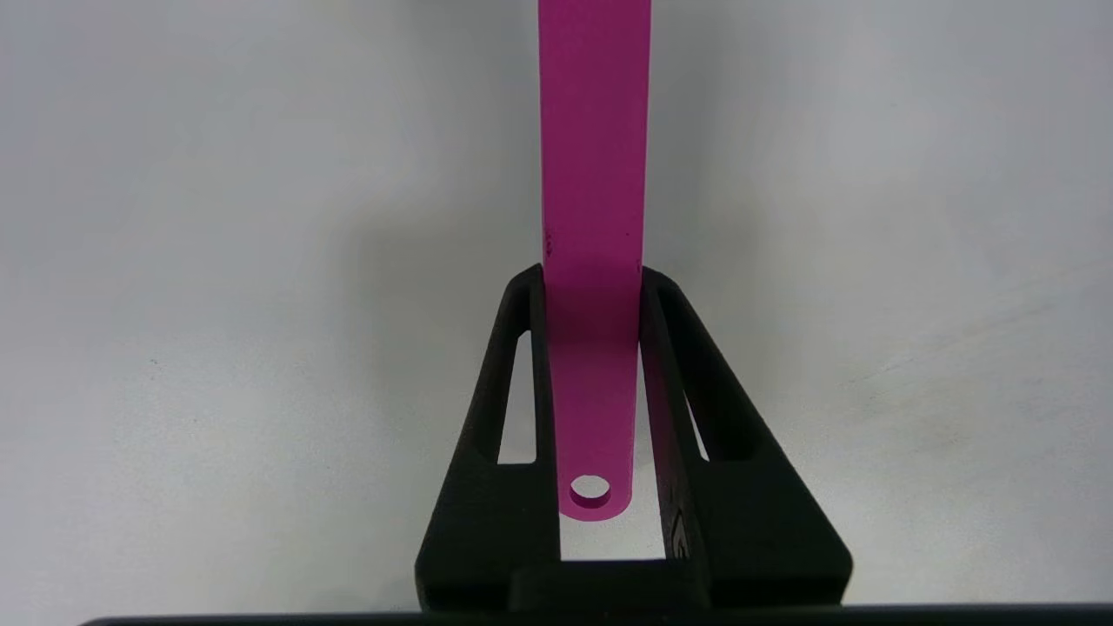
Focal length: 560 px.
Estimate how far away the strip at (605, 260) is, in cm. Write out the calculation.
Real size ≈ 2.0 cm
Opposite edges: (543, 260), (641, 260)
Size in the image = 641 - 543 = 98 px
Depth = focal length · real size / size in the image = 560 · 2.0 / 98 = 11.4 cm
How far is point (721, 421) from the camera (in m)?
0.092
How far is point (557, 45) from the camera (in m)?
0.100
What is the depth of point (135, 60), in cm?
13.7
